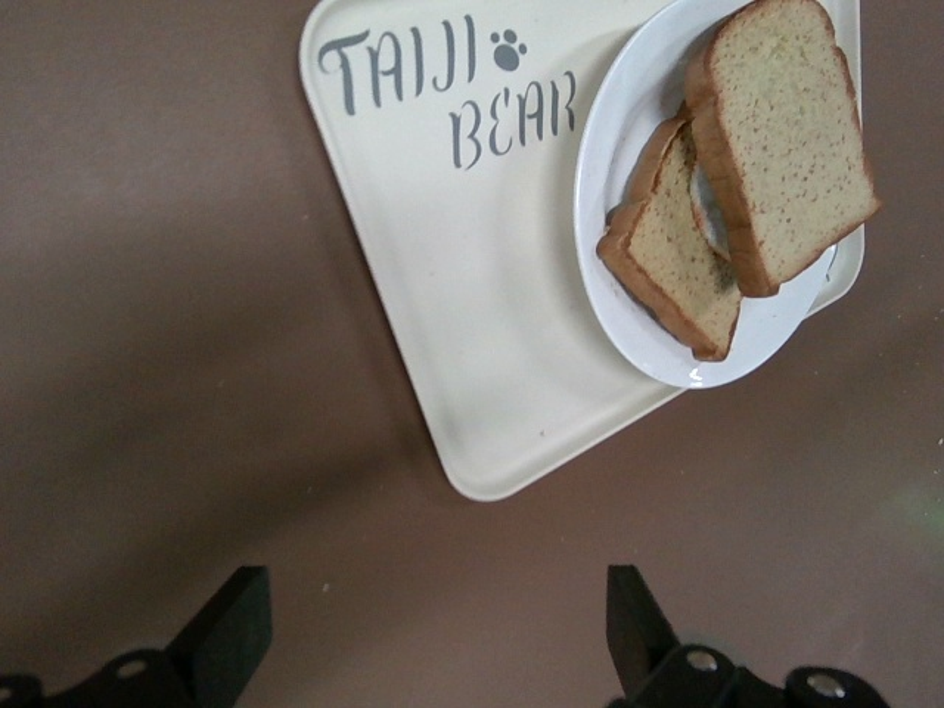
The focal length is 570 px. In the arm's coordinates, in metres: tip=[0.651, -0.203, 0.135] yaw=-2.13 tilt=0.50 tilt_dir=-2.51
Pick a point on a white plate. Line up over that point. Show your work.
White plate: at (640, 89)
Going straight down, the gripper lands at: (329, 423)
Error right in the picture ≈ 0.177 m
Error up in the picture ≈ 0.162 m
Picture right, in the arm's axes = (cos(yaw), sin(yaw)) = (cos(-2.13), sin(-2.13)) = (-0.531, -0.848)
Picture up, in the arm's axes = (-sin(yaw), cos(yaw)) = (0.848, -0.531)
Move = error right × picture right + error up × picture up = 0.177 × (-0.531, -0.848) + 0.162 × (0.848, -0.531) = (0.043, -0.236) m
Target = tip + move = (0.651, -0.203) + (0.043, -0.236) = (0.694, -0.439) m
Length of the move = √(0.043² + (-0.236)²) = 0.240 m
Lined up before moving (within 0.02 m)? 0.240 ≥ 0.02, so no
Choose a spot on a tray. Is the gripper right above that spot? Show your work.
Tray: at (450, 106)
Going straight down, the gripper lands at: (329, 423)
Error right in the picture ≈ 0.073 m
Error up in the picture ≈ 0.149 m
Picture right, in the arm's axes = (cos(yaw), sin(yaw)) = (cos(-2.13), sin(-2.13)) = (-0.531, -0.848)
Picture up, in the arm's axes = (-sin(yaw), cos(yaw)) = (0.848, -0.531)
Move = error right × picture right + error up × picture up = 0.073 × (-0.531, -0.848) + 0.149 × (0.848, -0.531) = (0.088, -0.141) m
Target = tip + move = (0.651, -0.203) + (0.088, -0.141) = (0.739, -0.344) m
Length of the move = √(0.088² + (-0.141)²) = 0.166 m
Lined up (within 0.02 m)? 0.166 ≥ 0.02, so no
